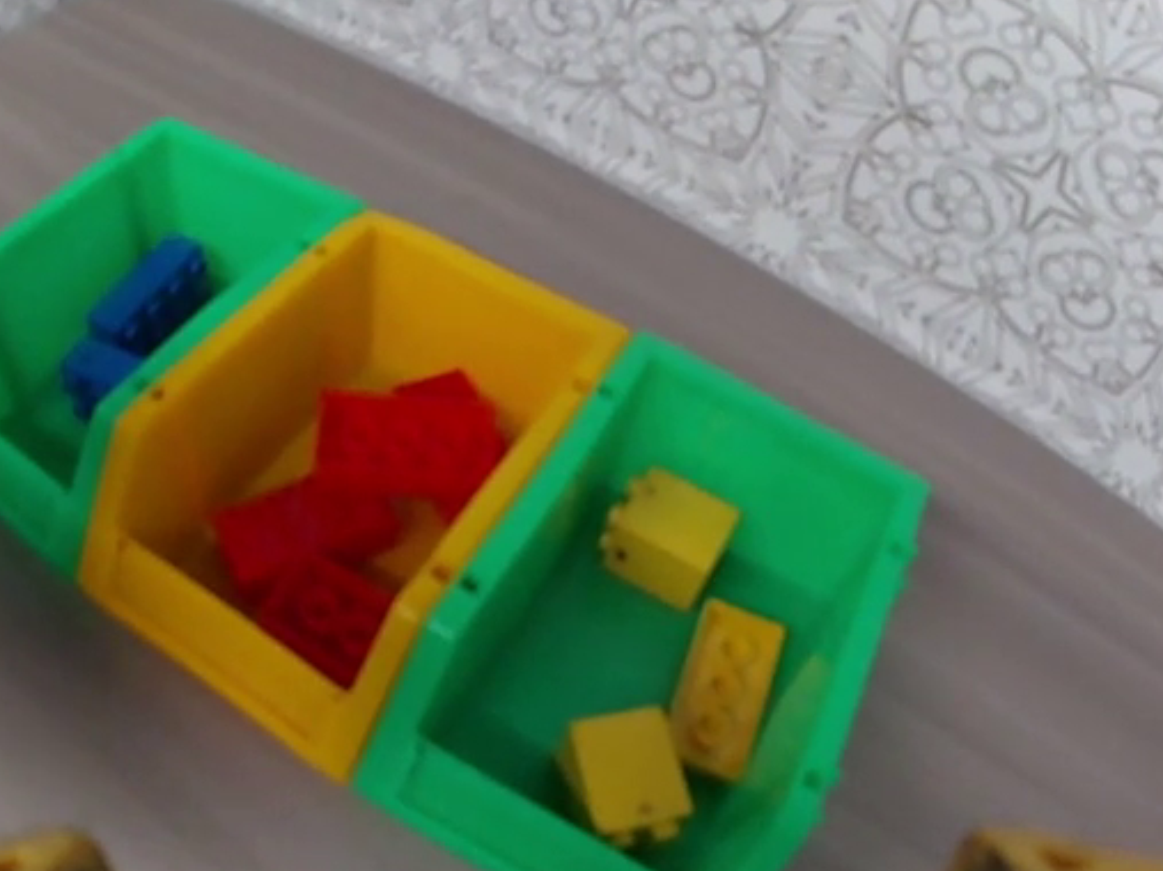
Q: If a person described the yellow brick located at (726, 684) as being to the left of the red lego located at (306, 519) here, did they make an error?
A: yes
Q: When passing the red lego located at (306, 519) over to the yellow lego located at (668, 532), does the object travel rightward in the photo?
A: yes
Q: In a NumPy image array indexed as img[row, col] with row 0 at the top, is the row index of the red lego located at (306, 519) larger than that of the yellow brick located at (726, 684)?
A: no
